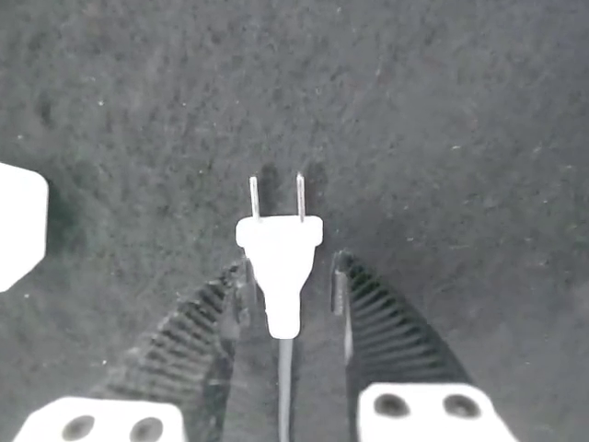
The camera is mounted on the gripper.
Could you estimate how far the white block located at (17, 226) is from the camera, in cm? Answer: 12 centimetres, roughly.
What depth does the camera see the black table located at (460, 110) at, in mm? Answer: Roughly 114 millimetres.
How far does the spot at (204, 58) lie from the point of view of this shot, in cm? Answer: Approximately 11 centimetres.
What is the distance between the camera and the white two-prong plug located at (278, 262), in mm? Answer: It's roughly 114 millimetres from the lens.
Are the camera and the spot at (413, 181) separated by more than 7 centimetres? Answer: Yes.
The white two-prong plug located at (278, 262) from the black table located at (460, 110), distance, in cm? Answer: Looks like 6 centimetres.
